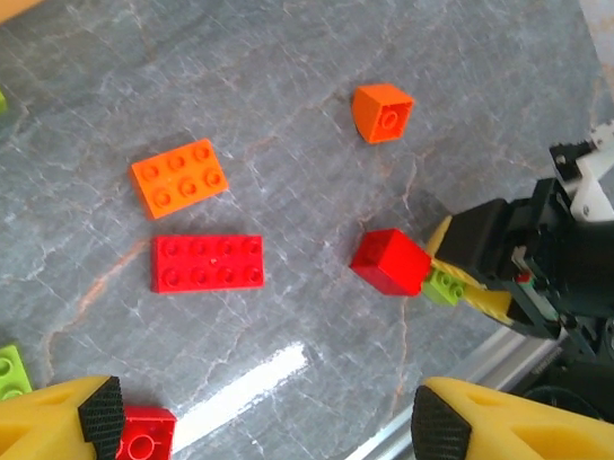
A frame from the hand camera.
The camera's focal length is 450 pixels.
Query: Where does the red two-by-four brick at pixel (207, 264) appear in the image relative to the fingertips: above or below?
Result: above
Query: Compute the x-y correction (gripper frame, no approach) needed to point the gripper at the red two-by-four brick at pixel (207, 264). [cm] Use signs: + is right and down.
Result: -3.5, 5.4
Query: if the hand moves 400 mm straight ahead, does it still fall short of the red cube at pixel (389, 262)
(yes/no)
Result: no
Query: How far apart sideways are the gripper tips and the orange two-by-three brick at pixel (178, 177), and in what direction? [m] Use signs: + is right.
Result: -0.050
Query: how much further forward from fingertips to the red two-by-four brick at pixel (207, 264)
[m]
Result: 0.150
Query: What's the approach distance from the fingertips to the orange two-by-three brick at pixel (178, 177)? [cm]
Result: 16.8
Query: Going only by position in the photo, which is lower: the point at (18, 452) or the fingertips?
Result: the point at (18, 452)
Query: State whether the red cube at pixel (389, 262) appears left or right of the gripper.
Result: right
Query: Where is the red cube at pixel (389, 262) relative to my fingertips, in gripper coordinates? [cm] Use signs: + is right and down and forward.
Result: 8.1, 7.3, 18.9
